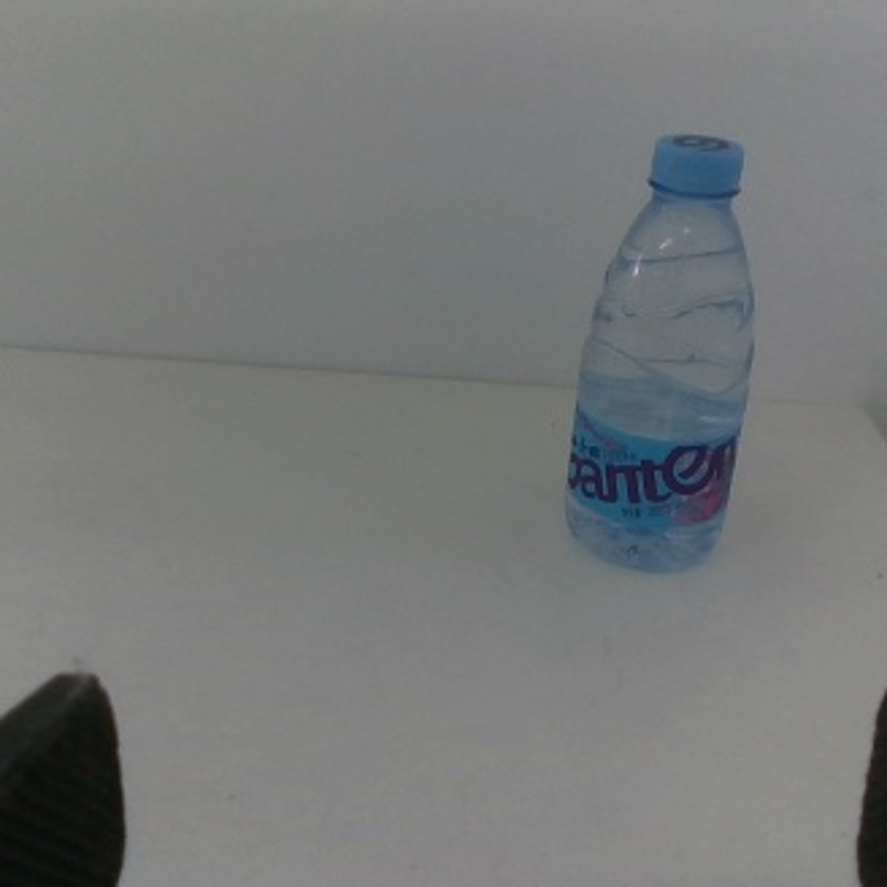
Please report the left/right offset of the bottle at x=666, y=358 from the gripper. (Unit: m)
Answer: right: 0.078 meters
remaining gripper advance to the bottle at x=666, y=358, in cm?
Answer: 32.9 centimeters
